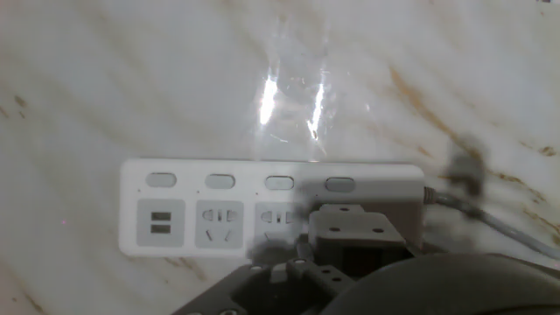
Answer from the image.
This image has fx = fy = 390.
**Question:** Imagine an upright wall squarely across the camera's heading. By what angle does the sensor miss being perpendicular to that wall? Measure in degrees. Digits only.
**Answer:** 5

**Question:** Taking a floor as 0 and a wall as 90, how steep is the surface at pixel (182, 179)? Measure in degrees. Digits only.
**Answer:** 1

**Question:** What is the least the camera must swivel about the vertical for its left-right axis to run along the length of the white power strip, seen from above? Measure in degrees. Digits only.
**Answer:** 0

